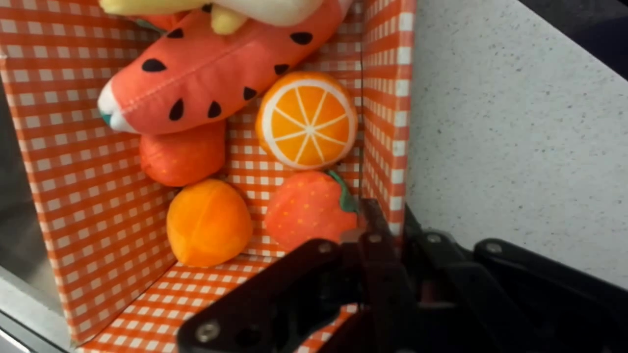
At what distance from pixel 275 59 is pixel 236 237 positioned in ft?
0.37

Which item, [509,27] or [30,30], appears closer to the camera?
[30,30]

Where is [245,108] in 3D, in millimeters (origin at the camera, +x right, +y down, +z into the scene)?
(-45, -45, 229)

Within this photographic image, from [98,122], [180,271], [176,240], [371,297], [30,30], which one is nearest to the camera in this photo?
[371,297]

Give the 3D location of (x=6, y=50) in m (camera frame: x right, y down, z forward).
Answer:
(-0.132, -0.054, 0.153)

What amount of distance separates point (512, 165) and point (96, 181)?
0.25m

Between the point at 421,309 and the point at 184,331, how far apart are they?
0.06 meters

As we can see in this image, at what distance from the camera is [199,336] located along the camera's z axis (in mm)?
83

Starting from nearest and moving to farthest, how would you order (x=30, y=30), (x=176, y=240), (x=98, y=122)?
(x=30, y=30) < (x=98, y=122) < (x=176, y=240)

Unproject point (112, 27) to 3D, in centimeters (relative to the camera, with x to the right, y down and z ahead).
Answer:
(-11.4, -8.5, 20.2)

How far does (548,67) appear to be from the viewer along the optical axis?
21.5 cm

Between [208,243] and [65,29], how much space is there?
0.436 ft

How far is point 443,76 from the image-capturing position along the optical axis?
225mm

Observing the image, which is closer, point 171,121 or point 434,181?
point 171,121

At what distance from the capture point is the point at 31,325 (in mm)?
345

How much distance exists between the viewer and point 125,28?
0.21m

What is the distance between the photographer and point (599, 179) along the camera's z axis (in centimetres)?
23.0

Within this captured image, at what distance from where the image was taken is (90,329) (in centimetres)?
19.2

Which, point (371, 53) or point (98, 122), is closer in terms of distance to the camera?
point (371, 53)

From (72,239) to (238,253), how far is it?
0.10 meters

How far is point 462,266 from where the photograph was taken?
104 mm

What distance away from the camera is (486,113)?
0.748ft

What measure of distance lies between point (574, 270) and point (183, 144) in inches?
7.36
